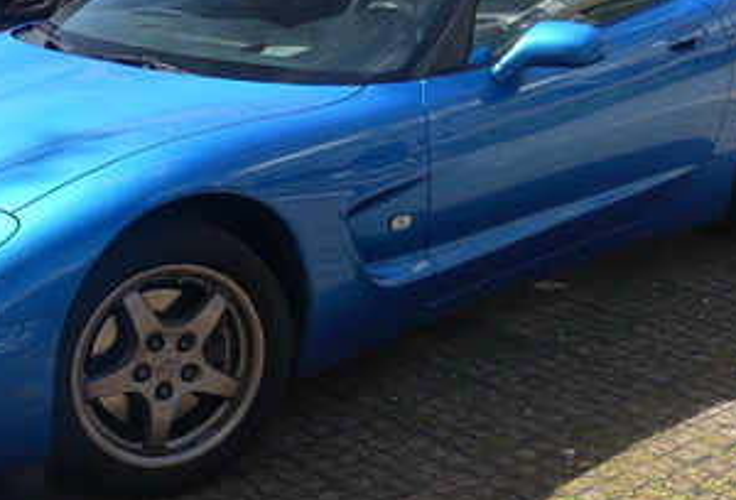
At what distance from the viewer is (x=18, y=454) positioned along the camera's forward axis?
3.67 metres

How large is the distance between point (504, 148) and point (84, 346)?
155cm

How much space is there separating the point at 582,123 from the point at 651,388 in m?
0.84

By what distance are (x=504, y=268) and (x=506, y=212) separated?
18 centimetres

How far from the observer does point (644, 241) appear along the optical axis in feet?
18.4

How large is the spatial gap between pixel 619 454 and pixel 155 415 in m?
1.29

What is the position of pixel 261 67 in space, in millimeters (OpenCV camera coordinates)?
(-312, -535, 4594)

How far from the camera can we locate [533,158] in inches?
190

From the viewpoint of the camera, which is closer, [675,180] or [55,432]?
[55,432]

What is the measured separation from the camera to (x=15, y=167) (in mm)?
3879

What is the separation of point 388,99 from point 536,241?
2.48ft

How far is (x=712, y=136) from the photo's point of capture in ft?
18.4

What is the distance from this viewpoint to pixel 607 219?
5196 millimetres

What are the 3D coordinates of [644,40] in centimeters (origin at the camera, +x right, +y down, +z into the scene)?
(90, -69, 528)

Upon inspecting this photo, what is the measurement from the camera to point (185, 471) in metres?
4.01

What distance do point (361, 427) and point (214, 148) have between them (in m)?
0.99

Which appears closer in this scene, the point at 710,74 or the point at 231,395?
the point at 231,395

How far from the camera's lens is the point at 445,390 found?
4.79 metres

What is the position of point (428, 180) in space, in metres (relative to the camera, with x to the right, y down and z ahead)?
(0.17, -0.20, 4.50)

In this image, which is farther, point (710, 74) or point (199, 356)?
point (710, 74)

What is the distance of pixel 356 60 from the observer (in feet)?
15.2
